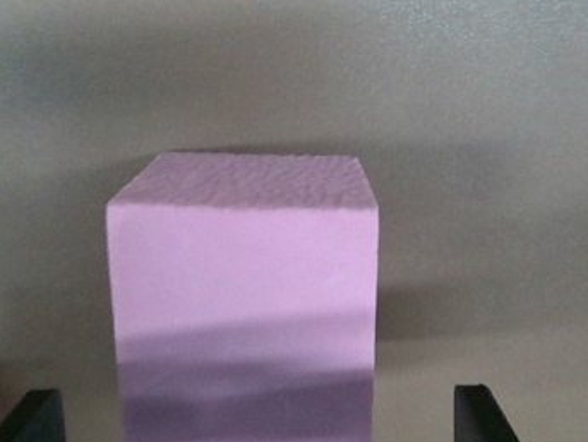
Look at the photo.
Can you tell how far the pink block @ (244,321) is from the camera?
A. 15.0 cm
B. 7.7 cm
A. 15.0 cm

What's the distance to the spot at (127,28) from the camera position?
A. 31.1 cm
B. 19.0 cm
B. 19.0 cm

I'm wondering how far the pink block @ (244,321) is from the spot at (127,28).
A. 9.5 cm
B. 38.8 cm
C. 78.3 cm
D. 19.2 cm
A. 9.5 cm

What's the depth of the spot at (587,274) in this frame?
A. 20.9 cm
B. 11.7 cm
A. 20.9 cm

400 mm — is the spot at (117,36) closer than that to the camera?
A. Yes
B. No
A. Yes

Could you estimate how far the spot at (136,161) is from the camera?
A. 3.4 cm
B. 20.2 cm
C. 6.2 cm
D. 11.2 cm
B. 20.2 cm

